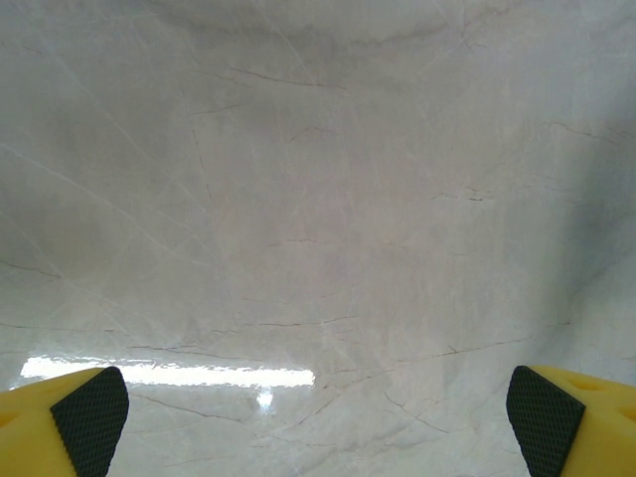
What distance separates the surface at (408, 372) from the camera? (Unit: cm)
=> approx. 19.2 cm
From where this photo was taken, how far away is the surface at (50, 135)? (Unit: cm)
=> approx. 10.7 cm
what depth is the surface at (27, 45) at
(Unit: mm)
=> approx. 101 mm
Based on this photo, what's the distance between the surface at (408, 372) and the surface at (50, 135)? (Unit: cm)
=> approx. 17.5 cm
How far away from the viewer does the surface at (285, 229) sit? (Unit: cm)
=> approx. 14.5 cm
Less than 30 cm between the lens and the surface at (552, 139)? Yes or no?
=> yes
